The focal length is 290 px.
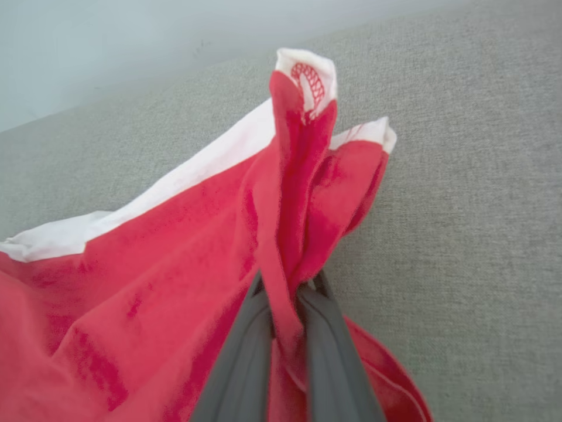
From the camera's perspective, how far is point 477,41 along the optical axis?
18.9 centimetres

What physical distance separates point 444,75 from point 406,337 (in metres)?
0.17

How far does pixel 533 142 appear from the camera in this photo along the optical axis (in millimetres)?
148

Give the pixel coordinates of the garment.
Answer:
[95, 293]

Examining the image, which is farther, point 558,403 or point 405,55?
point 405,55

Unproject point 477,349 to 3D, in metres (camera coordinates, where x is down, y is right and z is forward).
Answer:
(0.063, 0.090, 0.126)

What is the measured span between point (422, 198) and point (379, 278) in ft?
0.16

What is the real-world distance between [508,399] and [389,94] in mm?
181

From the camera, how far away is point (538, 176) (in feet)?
0.46

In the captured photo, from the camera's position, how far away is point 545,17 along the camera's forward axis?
0.18 meters

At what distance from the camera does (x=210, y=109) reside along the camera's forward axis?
0.841ft

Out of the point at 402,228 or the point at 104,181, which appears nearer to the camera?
the point at 402,228

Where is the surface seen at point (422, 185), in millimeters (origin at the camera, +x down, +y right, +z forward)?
(-14, 80, 160)

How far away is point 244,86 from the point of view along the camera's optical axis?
0.25 metres

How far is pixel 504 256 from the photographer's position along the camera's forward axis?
0.13 meters

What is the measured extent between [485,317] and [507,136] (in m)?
0.10

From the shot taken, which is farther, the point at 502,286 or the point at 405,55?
the point at 405,55

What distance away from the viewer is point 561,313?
11.9cm
